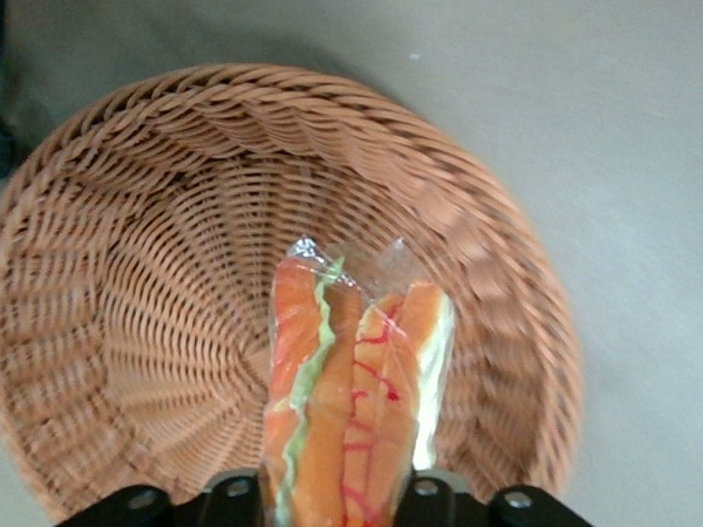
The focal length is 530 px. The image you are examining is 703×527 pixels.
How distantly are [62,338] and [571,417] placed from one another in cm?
26.4

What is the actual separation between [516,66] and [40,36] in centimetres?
24.3

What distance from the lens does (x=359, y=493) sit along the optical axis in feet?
0.360

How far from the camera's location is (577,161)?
0.249 metres

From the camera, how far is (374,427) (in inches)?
4.83

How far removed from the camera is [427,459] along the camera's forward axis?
0.417 feet

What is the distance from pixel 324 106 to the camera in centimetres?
21.1

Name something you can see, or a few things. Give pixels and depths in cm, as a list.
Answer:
- basket (124,295): 30.0 cm
- sandwich (352,419): 12.4 cm

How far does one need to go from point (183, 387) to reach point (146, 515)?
0.205m

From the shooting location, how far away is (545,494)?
4.30 inches

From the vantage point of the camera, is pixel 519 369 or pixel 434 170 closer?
pixel 434 170

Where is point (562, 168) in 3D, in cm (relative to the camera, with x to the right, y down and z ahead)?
(10.2, -4.6, 25.1)

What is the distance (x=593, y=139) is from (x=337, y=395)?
18.9 centimetres

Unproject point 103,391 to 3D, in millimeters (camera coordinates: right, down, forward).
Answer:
(-143, 75, 316)

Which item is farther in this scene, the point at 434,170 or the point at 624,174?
the point at 624,174

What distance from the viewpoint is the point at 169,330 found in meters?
0.297

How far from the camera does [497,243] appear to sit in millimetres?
207

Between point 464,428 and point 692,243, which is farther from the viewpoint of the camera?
point 464,428
